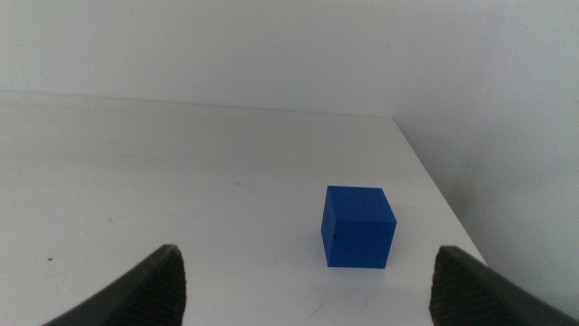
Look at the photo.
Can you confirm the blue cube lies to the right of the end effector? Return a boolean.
true
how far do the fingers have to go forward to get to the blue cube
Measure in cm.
18.7
